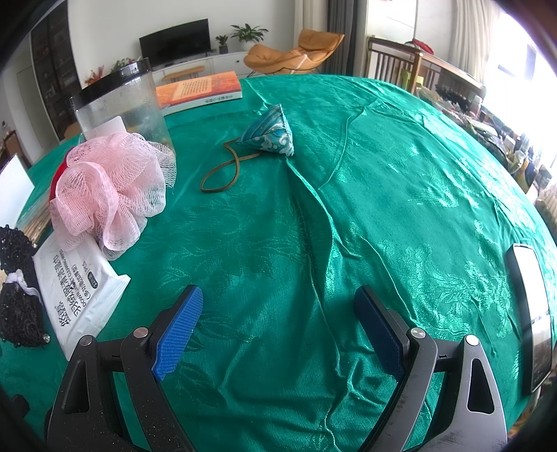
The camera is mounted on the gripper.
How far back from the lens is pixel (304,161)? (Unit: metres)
0.186 metres.
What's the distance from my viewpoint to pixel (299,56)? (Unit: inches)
49.2 inches.
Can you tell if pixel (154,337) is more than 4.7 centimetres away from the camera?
Yes.
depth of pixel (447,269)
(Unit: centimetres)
11.7 centimetres.
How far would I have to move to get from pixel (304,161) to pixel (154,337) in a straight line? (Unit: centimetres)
17.4 centimetres.
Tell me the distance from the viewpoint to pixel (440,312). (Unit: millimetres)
99 millimetres.
